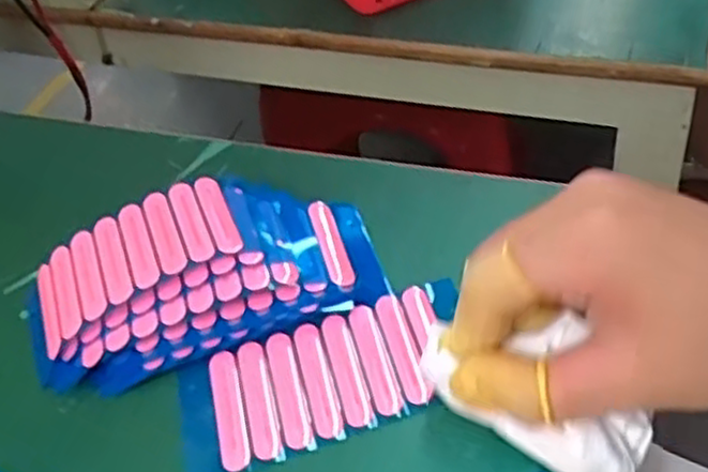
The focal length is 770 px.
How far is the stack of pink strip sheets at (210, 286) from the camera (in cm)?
33.5
